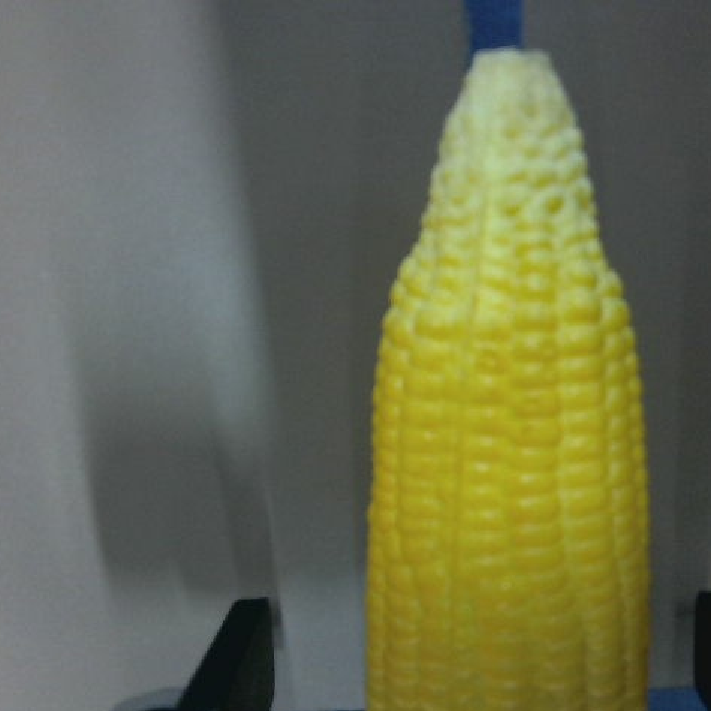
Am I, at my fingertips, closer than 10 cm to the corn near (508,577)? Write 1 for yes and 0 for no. 1
